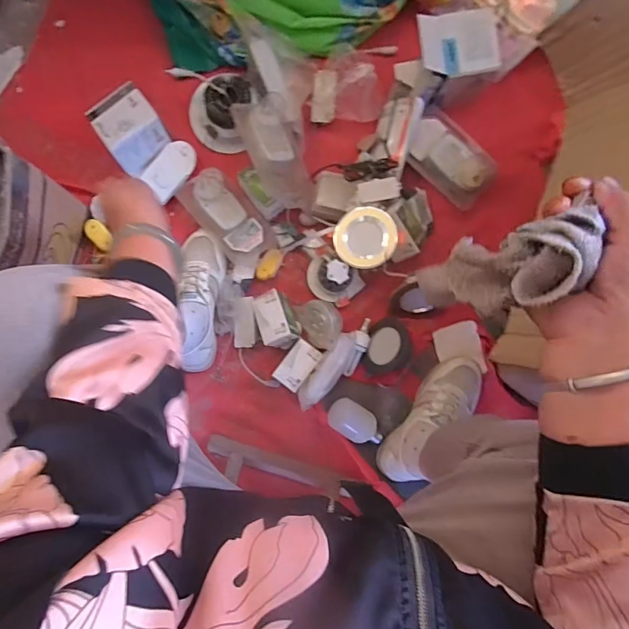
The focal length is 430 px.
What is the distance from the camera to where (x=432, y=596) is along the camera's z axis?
0.23m

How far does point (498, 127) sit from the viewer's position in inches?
34.88

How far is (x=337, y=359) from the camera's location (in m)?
0.70

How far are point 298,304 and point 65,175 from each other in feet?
1.61

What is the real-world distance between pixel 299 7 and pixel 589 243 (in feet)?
2.21

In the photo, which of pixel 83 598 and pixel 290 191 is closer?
pixel 83 598

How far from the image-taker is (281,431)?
2.499ft

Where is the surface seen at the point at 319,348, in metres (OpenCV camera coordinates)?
(0.003, 0.064, 0.751)

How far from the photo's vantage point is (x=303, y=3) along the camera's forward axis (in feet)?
2.51

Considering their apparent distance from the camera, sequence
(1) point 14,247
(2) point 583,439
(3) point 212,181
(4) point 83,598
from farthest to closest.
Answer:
(3) point 212,181
(1) point 14,247
(2) point 583,439
(4) point 83,598

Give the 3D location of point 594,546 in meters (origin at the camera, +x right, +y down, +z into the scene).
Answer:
(0.169, 0.145, 0.282)

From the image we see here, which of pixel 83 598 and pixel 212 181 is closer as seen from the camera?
pixel 83 598

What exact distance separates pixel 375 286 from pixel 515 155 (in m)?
0.35

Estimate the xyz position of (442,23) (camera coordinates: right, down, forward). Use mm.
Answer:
(183, -435, 754)

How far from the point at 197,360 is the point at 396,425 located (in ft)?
1.23

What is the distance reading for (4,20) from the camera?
0.76 meters

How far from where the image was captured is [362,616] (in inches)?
7.73

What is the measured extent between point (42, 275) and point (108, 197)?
0.13 metres

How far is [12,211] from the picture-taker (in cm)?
49.3

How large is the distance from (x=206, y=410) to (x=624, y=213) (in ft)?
2.04

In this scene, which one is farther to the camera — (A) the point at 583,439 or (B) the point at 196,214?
(B) the point at 196,214

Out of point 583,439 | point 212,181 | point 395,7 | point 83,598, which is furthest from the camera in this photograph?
point 395,7

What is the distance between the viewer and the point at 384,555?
0.780ft
